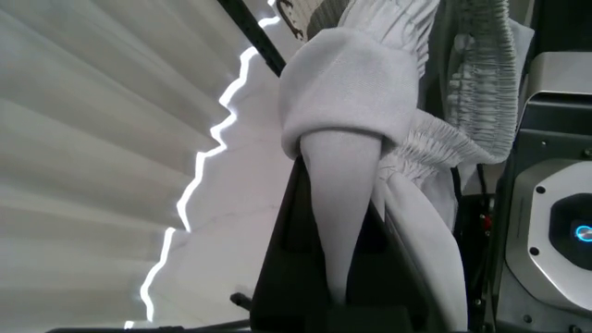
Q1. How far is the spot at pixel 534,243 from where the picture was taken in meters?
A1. 0.28 m.

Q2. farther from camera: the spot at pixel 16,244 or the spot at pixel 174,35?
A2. The spot at pixel 174,35.

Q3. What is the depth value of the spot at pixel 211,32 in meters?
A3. 1.38 m.

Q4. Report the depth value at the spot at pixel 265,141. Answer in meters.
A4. 1.36 m.

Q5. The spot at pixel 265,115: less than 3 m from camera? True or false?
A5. True.

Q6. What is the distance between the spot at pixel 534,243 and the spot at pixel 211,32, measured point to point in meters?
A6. 1.44 m.

